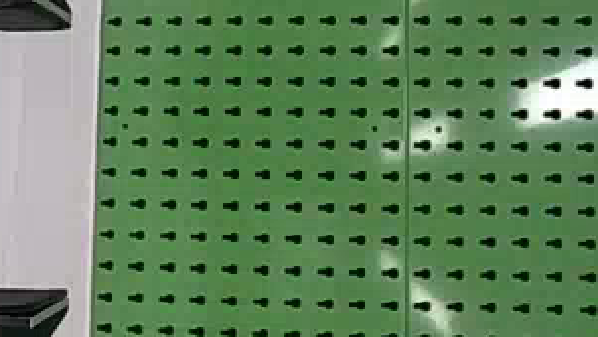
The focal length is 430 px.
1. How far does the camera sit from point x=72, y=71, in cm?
about 58.4 cm
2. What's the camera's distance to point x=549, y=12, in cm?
about 68.9 cm
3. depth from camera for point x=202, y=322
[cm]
about 66.0 cm
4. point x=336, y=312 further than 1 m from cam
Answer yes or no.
no
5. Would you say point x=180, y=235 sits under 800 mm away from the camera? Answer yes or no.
yes
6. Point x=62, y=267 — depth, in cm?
about 57.0 cm
